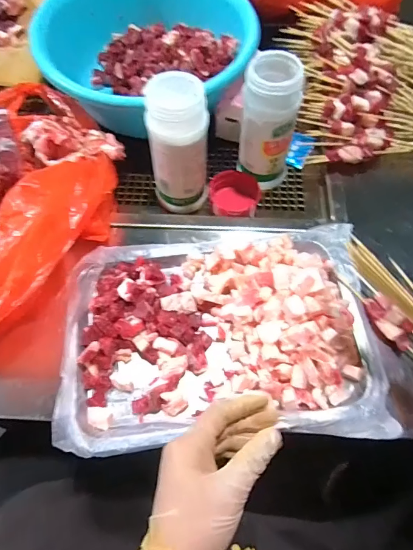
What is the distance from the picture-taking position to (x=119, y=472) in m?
0.415

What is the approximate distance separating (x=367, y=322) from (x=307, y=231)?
121mm

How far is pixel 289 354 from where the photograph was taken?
36.9cm

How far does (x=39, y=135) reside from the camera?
45.6 cm

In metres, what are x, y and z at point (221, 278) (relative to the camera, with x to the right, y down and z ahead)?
(0.016, 0.004, 0.408)

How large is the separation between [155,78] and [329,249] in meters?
0.262

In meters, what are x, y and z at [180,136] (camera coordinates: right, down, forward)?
(-0.027, -0.142, 0.389)

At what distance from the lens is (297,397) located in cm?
36.3

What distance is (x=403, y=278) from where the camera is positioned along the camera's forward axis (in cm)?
42.1

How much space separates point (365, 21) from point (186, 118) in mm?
331

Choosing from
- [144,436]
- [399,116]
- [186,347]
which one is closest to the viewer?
[144,436]

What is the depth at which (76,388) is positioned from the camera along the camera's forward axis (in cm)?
36.6

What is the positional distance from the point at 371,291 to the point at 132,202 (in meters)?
0.318

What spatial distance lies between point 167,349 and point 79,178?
0.706 ft

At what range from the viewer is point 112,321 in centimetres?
37.9

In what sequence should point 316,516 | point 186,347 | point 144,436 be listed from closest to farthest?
point 144,436 < point 186,347 < point 316,516

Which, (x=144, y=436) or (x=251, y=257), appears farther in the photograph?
(x=251, y=257)

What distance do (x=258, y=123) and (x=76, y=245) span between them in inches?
10.89

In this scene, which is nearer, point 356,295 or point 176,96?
point 176,96

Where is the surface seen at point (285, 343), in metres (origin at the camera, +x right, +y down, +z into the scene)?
(0.075, 0.065, 0.359)

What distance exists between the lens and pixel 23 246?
0.361 m

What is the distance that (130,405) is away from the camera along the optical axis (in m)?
0.373

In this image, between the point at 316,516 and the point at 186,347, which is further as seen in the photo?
the point at 316,516
